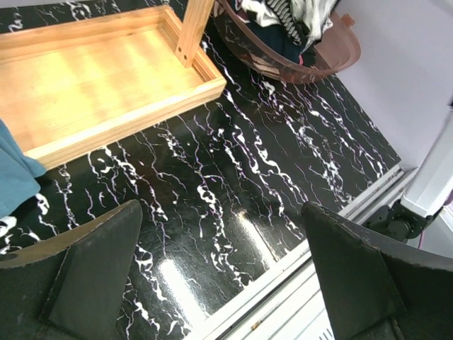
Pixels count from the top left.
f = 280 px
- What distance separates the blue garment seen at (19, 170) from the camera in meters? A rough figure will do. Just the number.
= 0.37
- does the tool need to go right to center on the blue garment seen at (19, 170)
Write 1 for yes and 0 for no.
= 0
